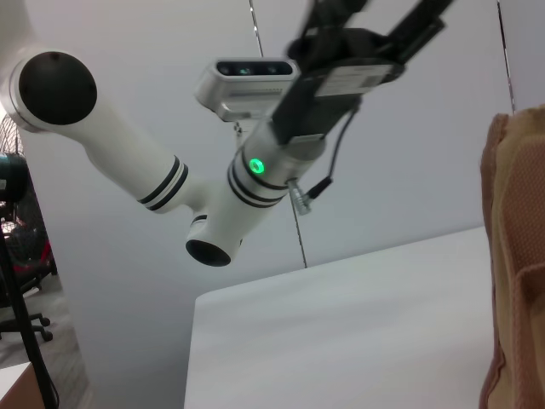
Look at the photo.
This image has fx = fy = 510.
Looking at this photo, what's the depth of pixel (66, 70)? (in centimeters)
43.9 centimeters
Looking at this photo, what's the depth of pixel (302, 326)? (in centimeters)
60.6 centimeters
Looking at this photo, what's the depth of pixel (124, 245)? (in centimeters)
82.2 centimeters
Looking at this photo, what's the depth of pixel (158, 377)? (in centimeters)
85.4 centimeters
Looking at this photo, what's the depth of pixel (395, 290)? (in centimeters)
66.7 centimeters
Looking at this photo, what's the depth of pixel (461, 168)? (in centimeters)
88.8 centimeters
